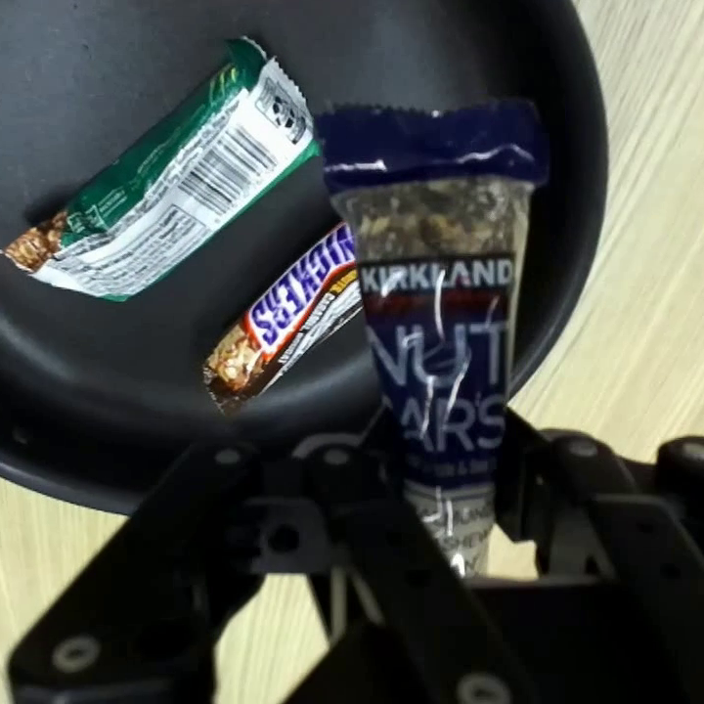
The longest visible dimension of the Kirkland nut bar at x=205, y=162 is 0.122 m.
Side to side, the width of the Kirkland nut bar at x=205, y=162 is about 0.044 m.
